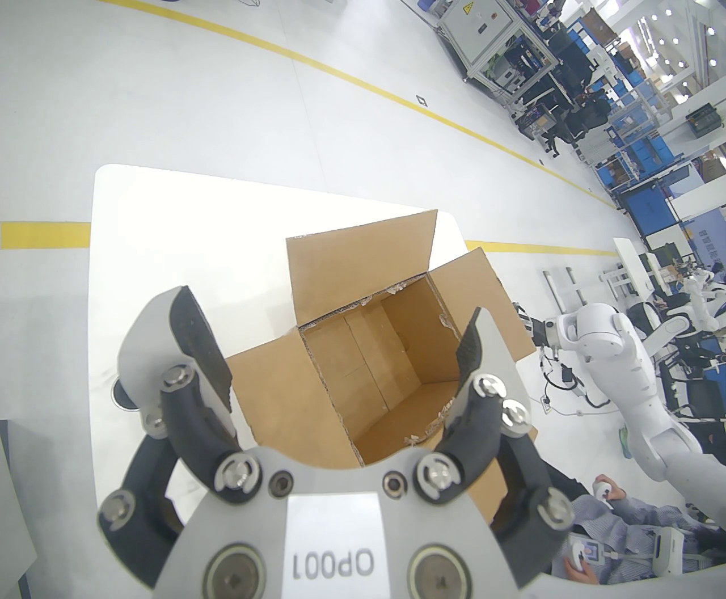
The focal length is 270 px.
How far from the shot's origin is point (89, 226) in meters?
0.91

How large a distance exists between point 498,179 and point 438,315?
3.41 metres

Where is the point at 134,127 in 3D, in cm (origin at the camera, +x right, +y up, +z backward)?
(-93.9, 75.4, -113.8)

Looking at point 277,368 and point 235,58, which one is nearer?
point 277,368

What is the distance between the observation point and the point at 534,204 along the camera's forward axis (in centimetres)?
356.5

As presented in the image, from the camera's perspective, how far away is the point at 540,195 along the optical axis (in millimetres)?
3852

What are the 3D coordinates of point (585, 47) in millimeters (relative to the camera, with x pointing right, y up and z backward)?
(4255, 4413, -4213)

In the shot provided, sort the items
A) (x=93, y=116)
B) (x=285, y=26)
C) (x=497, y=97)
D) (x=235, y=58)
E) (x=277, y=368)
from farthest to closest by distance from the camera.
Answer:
1. (x=497, y=97)
2. (x=285, y=26)
3. (x=235, y=58)
4. (x=93, y=116)
5. (x=277, y=368)

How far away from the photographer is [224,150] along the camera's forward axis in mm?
1344

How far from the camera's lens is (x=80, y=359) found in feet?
2.40

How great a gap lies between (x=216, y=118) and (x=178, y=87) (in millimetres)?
241

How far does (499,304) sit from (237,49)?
2.19 meters

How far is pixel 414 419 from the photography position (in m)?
0.47

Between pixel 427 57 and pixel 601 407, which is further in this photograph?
pixel 427 57

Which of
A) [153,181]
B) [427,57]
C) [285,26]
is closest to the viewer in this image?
[153,181]

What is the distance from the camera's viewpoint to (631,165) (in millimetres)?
5562

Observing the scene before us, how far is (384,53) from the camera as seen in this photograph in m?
2.75

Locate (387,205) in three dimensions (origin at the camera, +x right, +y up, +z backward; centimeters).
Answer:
(12.7, 27.4, -81.4)

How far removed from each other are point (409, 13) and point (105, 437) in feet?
18.90

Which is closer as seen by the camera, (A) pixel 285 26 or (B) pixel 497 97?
(A) pixel 285 26

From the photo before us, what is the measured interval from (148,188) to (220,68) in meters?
1.58

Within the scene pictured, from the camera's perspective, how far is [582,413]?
2.27 m

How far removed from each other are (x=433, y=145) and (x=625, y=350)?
260.1 cm
